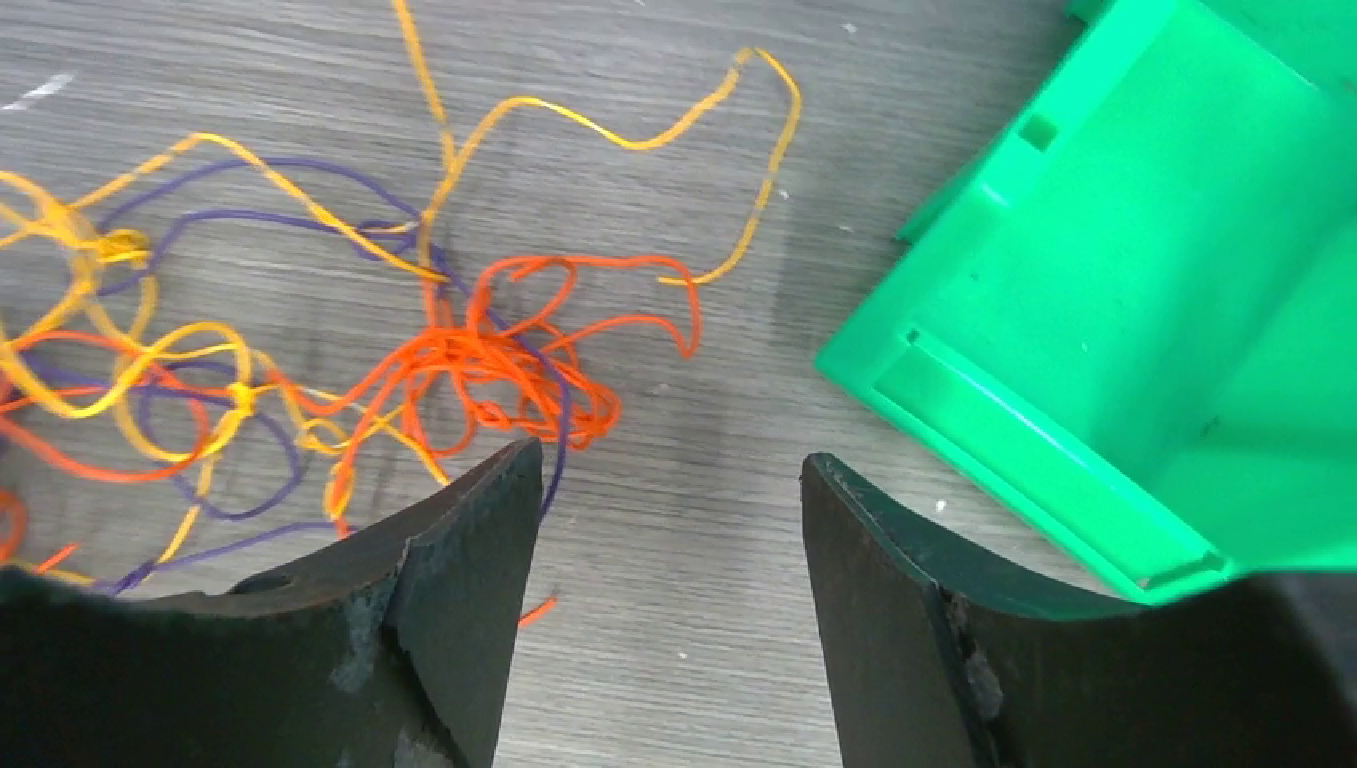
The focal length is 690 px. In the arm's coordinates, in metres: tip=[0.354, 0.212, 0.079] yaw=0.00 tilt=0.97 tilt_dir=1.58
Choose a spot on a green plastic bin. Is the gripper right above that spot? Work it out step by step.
Green plastic bin: pixel (1100, 340)
Going straight down, the gripper lands at: (676, 458)
Offset right in the picture ≈ 0.132 m
Offset up in the picture ≈ 0.037 m
Picture right, in the arm's axes = (cos(yaw), sin(yaw)) = (cos(0.00), sin(0.00)) = (1.000, 0.000)
Picture up, in the arm's axes = (-sin(yaw), cos(yaw)) = (0.000, 1.000)
Move = offset right × picture right + offset up × picture up = 0.132 × (1.000, 0.000) + 0.037 × (0.000, 1.000) = (0.132, 0.037) m
Target = tip + move = (0.354, 0.212) + (0.132, 0.037) = (0.486, 0.249) m
Distance to move = √(0.132² + 0.037²) = 0.137 m
Lined up (within 0.02 m)? 0.137 ≥ 0.02, so no
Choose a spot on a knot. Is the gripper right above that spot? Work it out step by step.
Knot: pixel (242, 392)
Going straight down, the gripper lands at: (676, 458)
Offset right in the picture ≈ -0.132 m
Offset up in the picture ≈ 0.019 m
Picture right, in the arm's axes = (cos(yaw), sin(yaw)) = (cos(0.00), sin(0.00)) = (1.000, 0.000)
Picture up, in the arm's axes = (-sin(yaw), cos(yaw)) = (0.000, 1.000)
Move = offset right × picture right + offset up × picture up = -0.132 × (1.000, 0.000) + 0.019 × (0.000, 1.000) = (-0.132, 0.019) m
Target = tip + move = (0.354, 0.212) + (-0.132, 0.019) = (0.222, 0.231) m
Distance to move = √((-0.132)² + 0.019²) = 0.133 m
Lined up (within 0.02 m)? 0.133 ≥ 0.02, so no
